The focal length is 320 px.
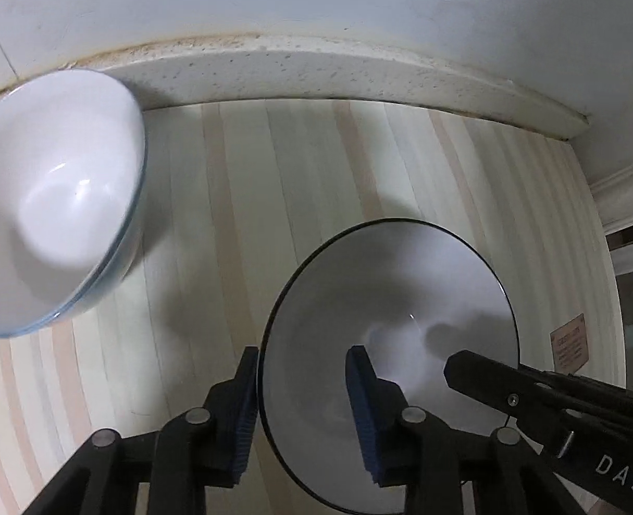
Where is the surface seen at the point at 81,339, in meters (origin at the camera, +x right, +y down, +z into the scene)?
(-0.141, 0.048, 0.151)

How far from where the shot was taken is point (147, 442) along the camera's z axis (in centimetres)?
6.5

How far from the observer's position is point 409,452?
68 mm

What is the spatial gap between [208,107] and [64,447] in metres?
0.256

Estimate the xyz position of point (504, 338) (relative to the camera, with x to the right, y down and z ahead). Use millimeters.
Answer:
(92, 38, 134)

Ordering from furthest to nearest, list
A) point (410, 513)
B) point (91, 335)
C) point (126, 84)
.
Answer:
1. point (126, 84)
2. point (91, 335)
3. point (410, 513)

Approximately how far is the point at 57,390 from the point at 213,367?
0.353 feet

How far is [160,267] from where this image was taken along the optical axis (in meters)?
0.175

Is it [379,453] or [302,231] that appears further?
[302,231]

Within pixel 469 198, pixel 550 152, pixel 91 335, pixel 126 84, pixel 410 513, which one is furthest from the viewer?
pixel 550 152

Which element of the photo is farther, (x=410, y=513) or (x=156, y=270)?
(x=156, y=270)

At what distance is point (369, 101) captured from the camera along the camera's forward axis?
24.7 cm

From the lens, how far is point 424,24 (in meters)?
0.179

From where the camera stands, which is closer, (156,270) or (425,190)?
(156,270)

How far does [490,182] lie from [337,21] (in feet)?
0.624

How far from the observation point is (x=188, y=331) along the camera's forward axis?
17.0 centimetres

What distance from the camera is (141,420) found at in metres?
0.148

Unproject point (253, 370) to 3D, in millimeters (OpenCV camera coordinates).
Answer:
(-21, 38, 101)

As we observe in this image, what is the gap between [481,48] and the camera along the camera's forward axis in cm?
19.7

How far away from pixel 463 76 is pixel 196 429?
301 mm

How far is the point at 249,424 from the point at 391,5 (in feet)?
0.795

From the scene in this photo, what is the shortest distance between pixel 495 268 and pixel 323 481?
212mm

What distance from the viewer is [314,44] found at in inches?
7.56
